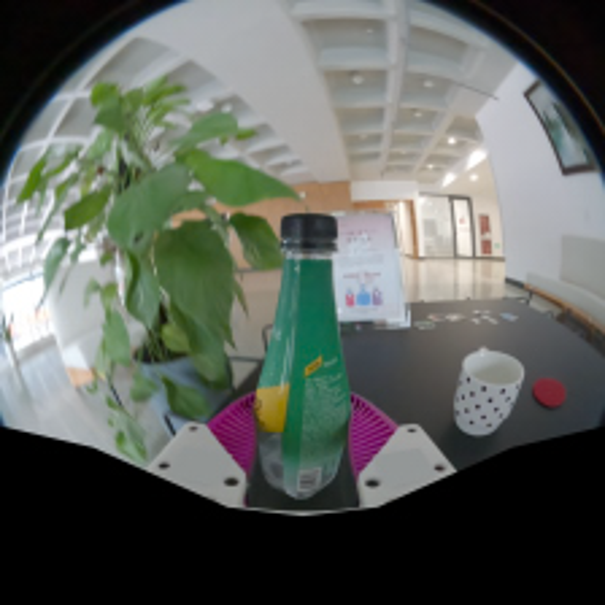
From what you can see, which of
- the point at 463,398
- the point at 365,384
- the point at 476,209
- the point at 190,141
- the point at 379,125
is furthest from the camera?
the point at 476,209

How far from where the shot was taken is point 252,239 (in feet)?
2.350

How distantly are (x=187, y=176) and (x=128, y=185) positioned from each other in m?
0.363

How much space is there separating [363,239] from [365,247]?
0.083 feet

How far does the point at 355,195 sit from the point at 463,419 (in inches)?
294.51

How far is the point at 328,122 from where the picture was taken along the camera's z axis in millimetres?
3195

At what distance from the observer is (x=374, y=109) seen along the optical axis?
3.067 m

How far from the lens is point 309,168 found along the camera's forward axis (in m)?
5.525

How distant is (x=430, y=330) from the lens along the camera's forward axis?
0.537 metres

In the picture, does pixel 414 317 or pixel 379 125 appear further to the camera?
pixel 379 125

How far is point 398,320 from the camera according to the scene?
0.580 metres

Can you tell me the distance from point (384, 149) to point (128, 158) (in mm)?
5806

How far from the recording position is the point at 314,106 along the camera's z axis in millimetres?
2635

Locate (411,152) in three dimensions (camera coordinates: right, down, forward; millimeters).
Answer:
(2931, -4015, 4892)

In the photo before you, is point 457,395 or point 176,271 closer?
point 457,395

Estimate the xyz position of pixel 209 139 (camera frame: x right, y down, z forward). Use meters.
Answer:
(-0.193, -0.336, 0.371)

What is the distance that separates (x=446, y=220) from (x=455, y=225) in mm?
322

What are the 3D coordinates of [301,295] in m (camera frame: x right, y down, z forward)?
(-0.001, -0.003, 0.111)

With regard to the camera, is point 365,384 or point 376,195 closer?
point 365,384

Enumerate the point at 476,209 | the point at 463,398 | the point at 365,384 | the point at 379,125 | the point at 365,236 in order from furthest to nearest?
1. the point at 476,209
2. the point at 379,125
3. the point at 365,236
4. the point at 365,384
5. the point at 463,398

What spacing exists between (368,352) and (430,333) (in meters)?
0.189

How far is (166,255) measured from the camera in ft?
1.266

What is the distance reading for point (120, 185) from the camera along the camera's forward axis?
0.449m
